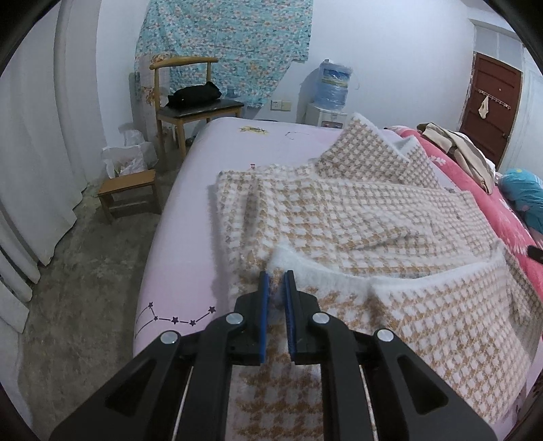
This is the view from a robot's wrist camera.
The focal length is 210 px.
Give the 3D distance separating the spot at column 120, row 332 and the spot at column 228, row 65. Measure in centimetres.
Around 176.5cm.
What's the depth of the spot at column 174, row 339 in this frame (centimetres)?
Around 6.3cm.
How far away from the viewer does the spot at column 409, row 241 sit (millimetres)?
Around 171mm.
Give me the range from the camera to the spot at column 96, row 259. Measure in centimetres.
Around 65.6cm.
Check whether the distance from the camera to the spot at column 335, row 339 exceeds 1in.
Yes.
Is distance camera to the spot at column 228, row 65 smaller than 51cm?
No.
